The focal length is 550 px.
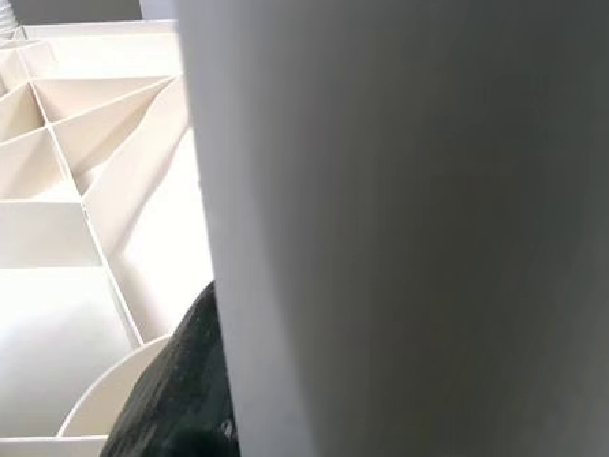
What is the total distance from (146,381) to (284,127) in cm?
3.8

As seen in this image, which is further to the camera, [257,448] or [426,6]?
[257,448]

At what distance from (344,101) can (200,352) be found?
3.8 cm

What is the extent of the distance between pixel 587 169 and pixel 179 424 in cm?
4.7

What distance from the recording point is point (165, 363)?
0.067 meters

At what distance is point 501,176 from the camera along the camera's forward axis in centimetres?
4.2

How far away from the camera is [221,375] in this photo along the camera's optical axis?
64mm

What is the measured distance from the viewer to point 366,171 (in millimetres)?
43

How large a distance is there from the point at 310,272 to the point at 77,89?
32.9 centimetres

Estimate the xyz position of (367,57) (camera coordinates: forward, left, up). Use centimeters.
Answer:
(4.0, -0.5, 1.3)

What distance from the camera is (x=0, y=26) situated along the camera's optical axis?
45.3 cm

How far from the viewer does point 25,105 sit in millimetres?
348

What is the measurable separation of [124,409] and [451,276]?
4.2 centimetres

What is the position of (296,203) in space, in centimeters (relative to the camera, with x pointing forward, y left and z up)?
(4.7, 0.1, 0.2)

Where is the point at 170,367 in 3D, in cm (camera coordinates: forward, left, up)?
(6.5, 1.5, -1.6)

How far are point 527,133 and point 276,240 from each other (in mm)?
23

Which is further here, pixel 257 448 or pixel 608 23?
pixel 257 448

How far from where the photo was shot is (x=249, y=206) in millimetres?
50

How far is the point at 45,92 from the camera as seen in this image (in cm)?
34.3

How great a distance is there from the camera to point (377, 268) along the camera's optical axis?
0.047 m
